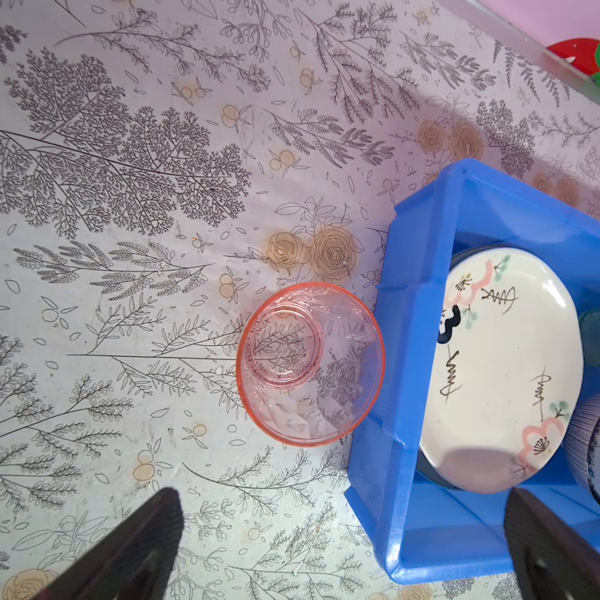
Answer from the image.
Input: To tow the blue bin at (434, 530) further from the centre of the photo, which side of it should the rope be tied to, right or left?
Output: right
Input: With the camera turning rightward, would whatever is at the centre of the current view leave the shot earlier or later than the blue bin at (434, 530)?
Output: earlier
